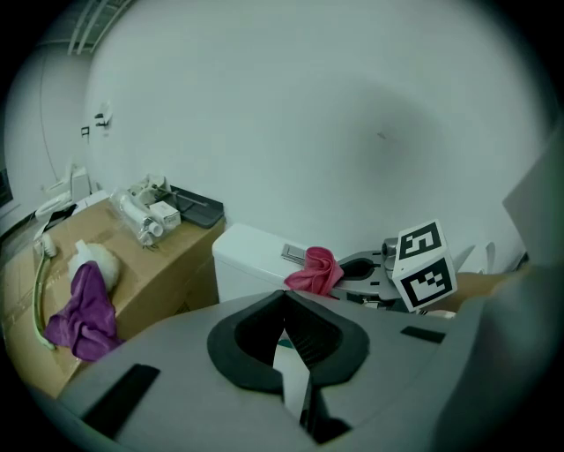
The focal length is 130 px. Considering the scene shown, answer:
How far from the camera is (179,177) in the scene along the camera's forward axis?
0.45m

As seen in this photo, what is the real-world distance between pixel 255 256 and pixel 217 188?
310mm

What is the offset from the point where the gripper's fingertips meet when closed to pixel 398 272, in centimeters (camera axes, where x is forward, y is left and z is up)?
(0.0, -11.3, 0.3)

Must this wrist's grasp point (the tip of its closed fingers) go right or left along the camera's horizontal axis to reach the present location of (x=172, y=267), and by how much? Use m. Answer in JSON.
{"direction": "left", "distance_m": 0.288}

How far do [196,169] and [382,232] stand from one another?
680 millimetres

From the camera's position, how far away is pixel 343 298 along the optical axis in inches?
7.12

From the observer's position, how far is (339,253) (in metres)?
0.44

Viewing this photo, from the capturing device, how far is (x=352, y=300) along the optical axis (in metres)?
0.17

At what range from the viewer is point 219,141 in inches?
14.13

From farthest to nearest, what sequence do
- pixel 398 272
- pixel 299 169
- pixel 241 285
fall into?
pixel 299 169 > pixel 241 285 > pixel 398 272

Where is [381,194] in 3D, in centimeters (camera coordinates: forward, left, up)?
(32.8, -28.0, 8.5)

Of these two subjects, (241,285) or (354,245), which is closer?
(241,285)

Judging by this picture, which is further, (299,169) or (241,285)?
(299,169)

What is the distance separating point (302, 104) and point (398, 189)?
0.35 m

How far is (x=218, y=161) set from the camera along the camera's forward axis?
1.278 feet

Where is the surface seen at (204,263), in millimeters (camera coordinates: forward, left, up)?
(422, 281, -138)

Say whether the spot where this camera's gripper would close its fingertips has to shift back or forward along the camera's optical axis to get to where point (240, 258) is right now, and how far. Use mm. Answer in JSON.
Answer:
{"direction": "forward", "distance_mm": 145}

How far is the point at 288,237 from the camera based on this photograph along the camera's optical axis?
0.46 m

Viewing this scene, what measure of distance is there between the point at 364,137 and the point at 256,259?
396mm

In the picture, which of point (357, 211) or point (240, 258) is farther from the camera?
point (357, 211)

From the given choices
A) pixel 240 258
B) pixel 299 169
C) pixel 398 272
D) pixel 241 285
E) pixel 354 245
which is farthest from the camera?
pixel 354 245

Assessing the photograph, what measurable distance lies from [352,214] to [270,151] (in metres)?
0.30

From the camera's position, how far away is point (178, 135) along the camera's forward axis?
37.0 centimetres

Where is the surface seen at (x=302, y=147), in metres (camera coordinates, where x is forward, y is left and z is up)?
(0.325, -0.052, 0.204)

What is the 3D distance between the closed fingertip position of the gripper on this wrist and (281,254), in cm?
17.1

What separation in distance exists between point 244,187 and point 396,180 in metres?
0.46

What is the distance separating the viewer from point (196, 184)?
0.45 metres
